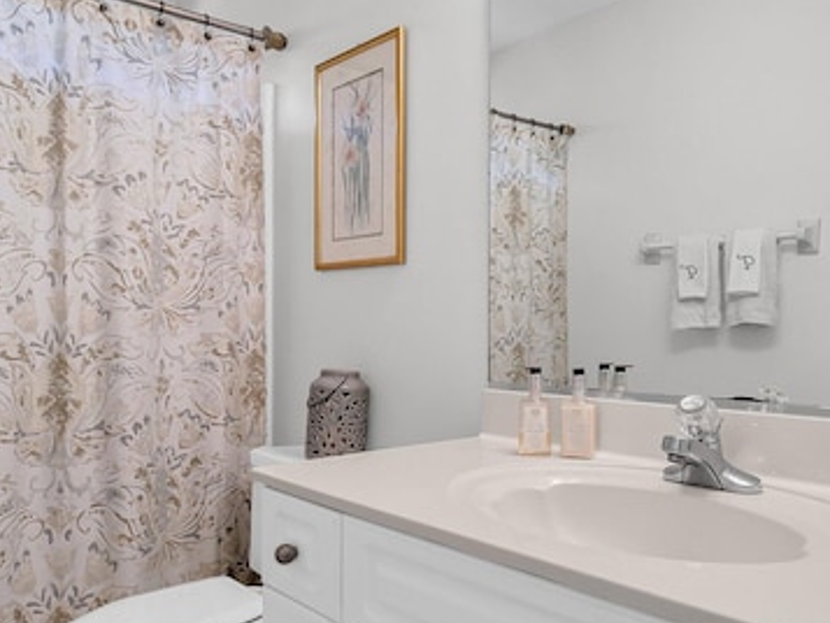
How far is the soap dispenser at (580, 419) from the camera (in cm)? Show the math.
Endpoints: (580, 368), (577, 458)
True size ≈ 16.9 cm
Size in the image = sqrt((580 - 577)^2 + (458 - 368)^2) = 90 px
Focal length ≈ 700 px
Depth = focal length * true size / size in the image = 700 * 16.9 / 90 = 131.4 cm
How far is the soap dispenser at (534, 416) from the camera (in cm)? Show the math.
Endpoints: (534, 366), (534, 456)
True size ≈ 17.2 cm
Size in the image = 456 - 366 = 90 px
Depth = focal length * true size / size in the image = 700 * 17.2 / 90 = 133.8 cm
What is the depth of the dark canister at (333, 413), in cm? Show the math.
Endpoints: (337, 369), (337, 455)
True size ≈ 22.3 cm
Size in the image = 455 - 369 = 86 px
Depth = focal length * true size / size in the image = 700 * 22.3 / 86 = 181.5 cm
